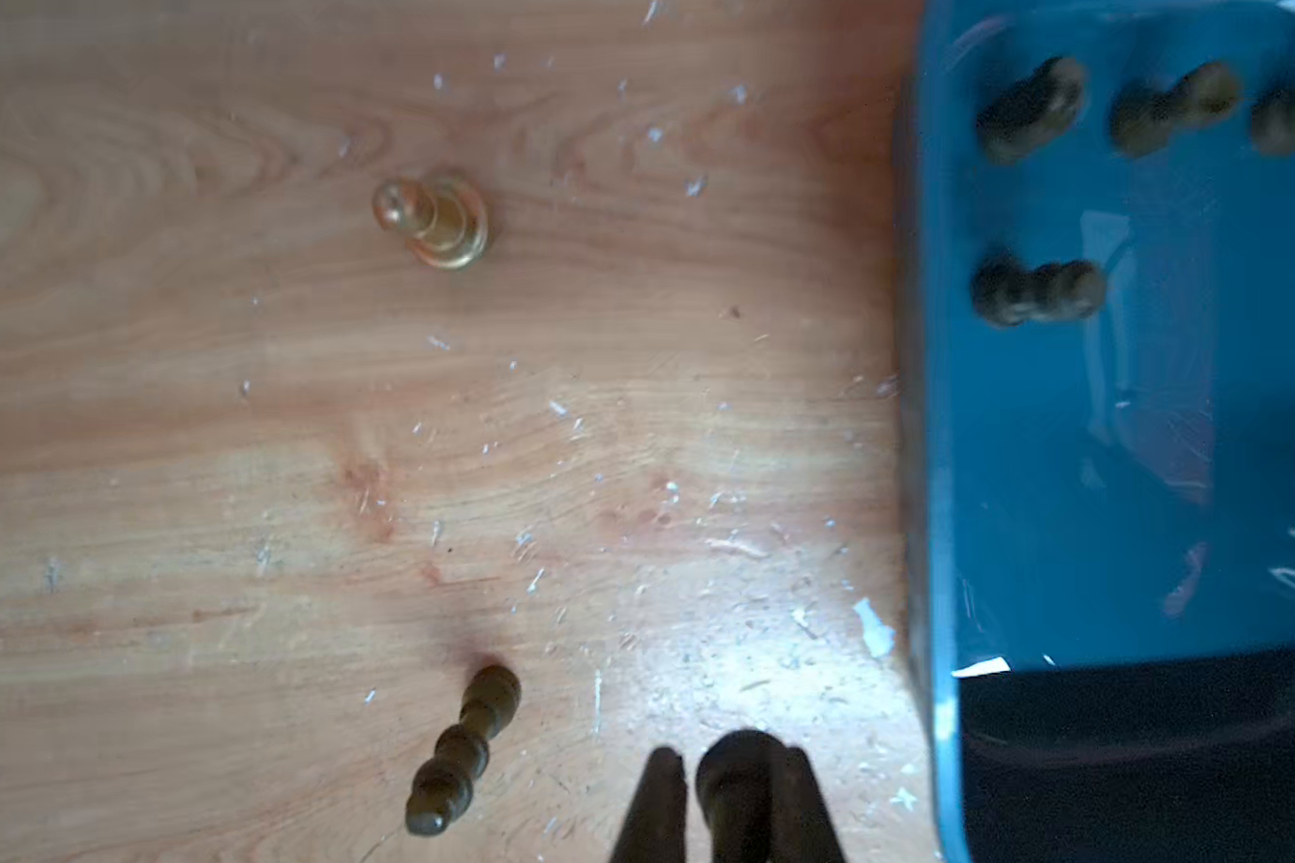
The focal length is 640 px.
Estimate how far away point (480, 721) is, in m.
0.188
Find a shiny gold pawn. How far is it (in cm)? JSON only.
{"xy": [451, 770], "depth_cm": 16.5}
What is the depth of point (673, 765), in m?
0.088
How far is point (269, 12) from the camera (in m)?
0.177
